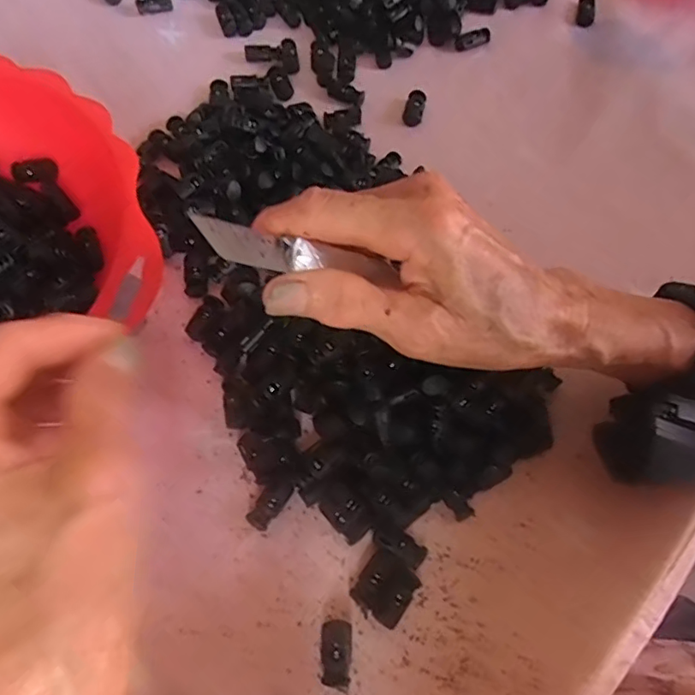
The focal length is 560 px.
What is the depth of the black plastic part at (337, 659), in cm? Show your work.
Edges: (335, 618), (335, 688)
Real size ≈ 3.3 cm
Apparent size = 688 - 618 = 70 px
Distance = focal length · real size / apparent size = 560 · 3.3 / 70 = 26.4 cm
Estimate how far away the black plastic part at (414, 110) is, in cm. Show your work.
Edges: (419, 89), (409, 127)
Real size ≈ 2.8 cm
Apparent size = √((419 - 409)² + (127 - 89)²) = 39 px
Distance = focal length · real size / apparent size = 560 · 2.8 / 39 = 40.2 cm
